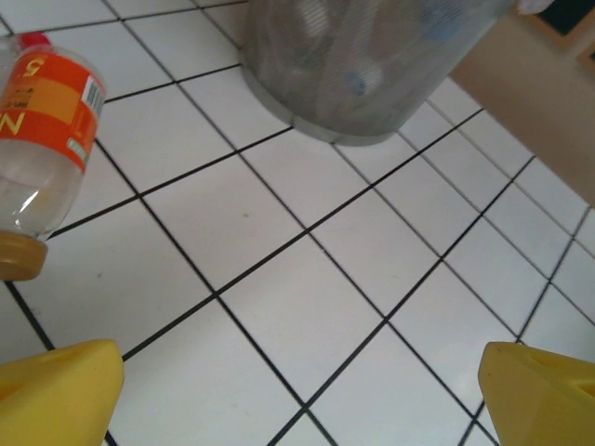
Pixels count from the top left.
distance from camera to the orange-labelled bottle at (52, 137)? 22.8 cm
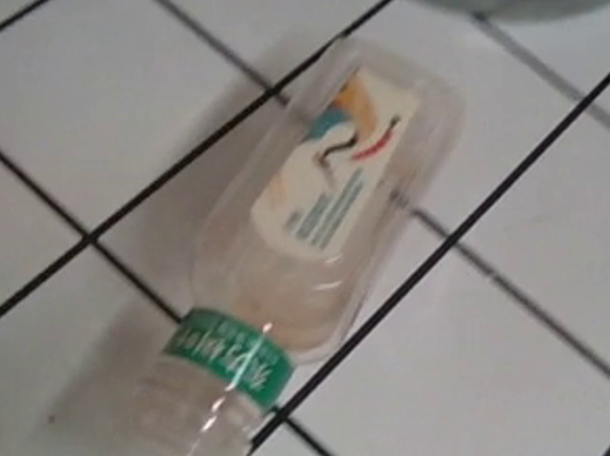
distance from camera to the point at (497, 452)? 29.6 cm
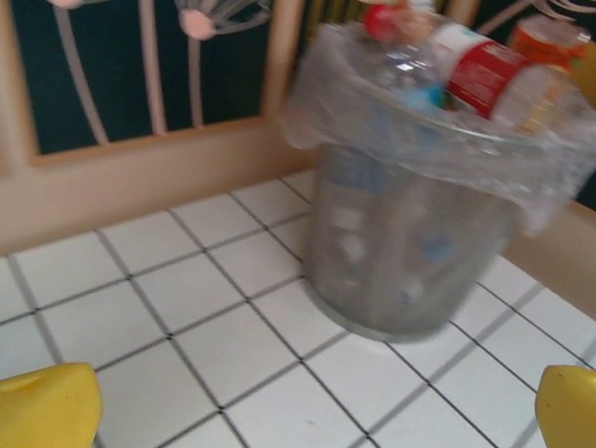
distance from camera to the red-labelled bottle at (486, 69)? 35.4 cm
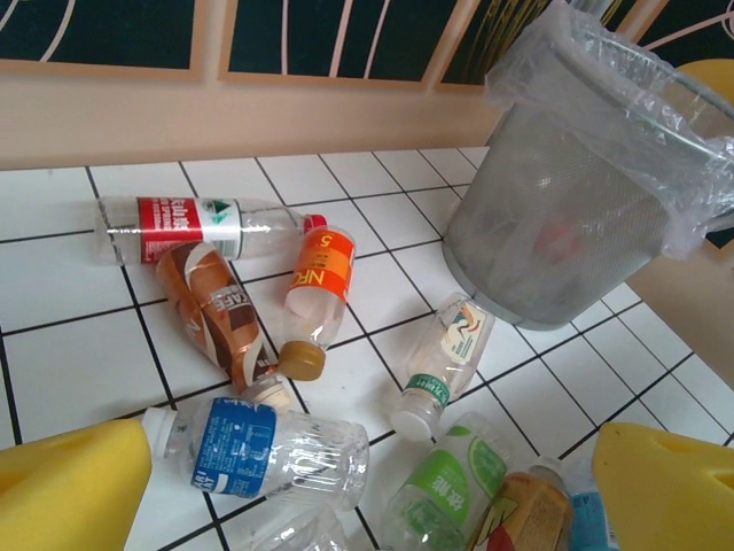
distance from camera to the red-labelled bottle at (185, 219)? 41.4 cm
